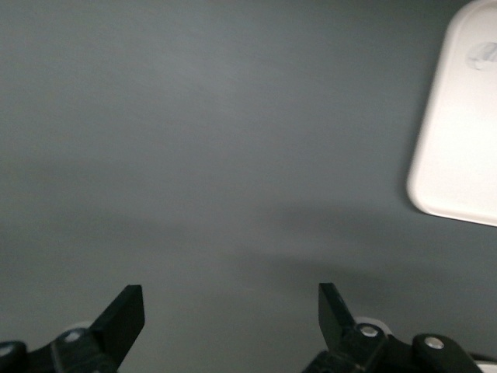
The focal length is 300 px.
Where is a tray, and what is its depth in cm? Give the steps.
Position in the image: (462, 132)
Edges: (451, 19), (451, 218)
Size in pixels = 218 − 19 = 199 px
Physical size ≈ 21.3 cm
Distance = focal length × physical size ÷ size in pixels = 300 × 21.3 ÷ 199 = 32.1 cm
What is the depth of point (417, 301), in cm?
36.4
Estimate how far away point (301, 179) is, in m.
0.355
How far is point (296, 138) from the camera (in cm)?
34.8
